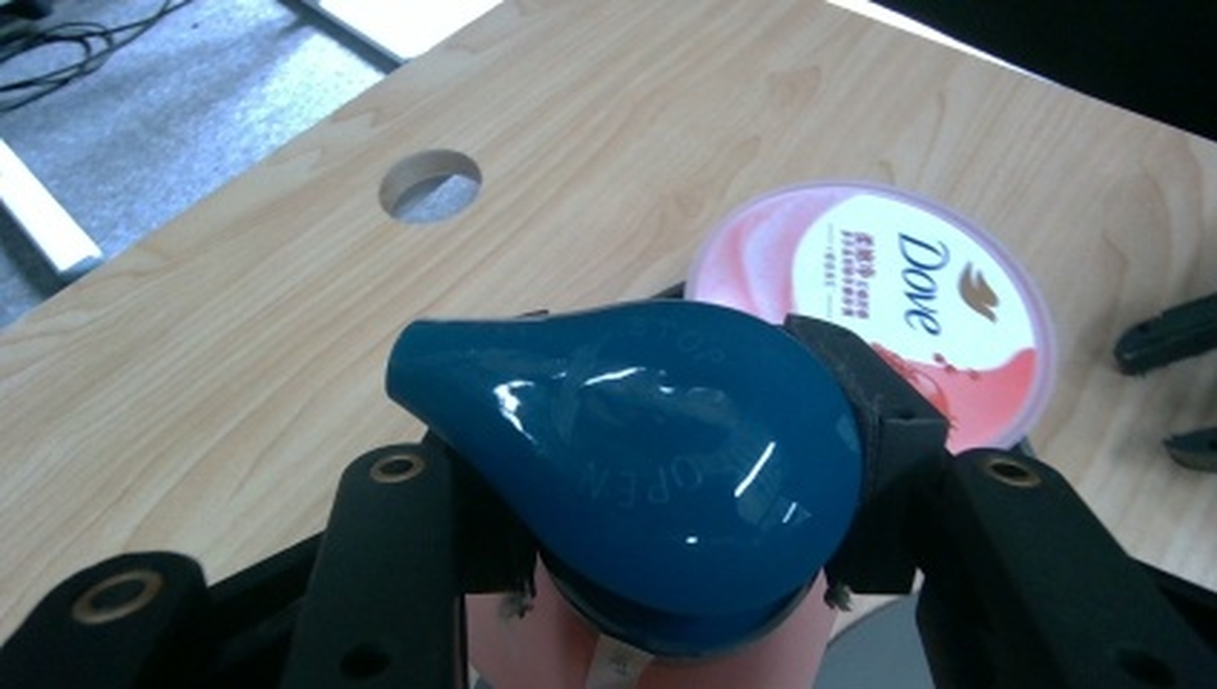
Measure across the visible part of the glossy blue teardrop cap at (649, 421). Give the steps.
Actual span ≈ 3.7 cm
Endpoints: (533, 526), (762, 322)
Span in the image = √((762 − 533)² + (526 − 322)²) = 307 px
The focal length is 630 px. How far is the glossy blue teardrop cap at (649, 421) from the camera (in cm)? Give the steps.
Distance = focal length × actual span ÷ span in the image = 630 × 3.7 ÷ 307 = 7.6 cm
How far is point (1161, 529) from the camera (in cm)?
20.4
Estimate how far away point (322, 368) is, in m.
0.250
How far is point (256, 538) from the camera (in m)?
0.215
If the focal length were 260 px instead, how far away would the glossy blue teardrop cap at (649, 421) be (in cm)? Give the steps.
Distance = focal length × actual span ÷ span in the image = 260 × 3.7 ÷ 307 = 3.1 cm
